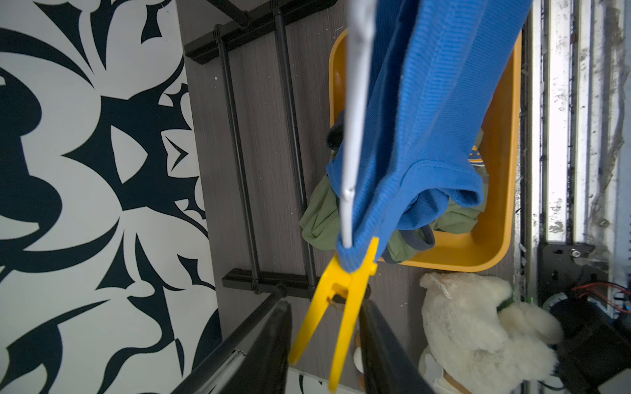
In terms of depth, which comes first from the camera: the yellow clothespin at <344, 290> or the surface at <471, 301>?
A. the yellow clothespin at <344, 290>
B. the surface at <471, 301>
A
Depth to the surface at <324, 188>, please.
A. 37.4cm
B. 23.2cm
A
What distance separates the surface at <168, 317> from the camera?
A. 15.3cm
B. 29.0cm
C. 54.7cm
C
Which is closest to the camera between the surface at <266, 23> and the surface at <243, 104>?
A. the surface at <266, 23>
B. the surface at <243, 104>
A
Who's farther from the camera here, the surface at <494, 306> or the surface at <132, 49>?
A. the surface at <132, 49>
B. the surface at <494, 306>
A
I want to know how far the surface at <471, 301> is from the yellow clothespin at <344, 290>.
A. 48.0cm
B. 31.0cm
B
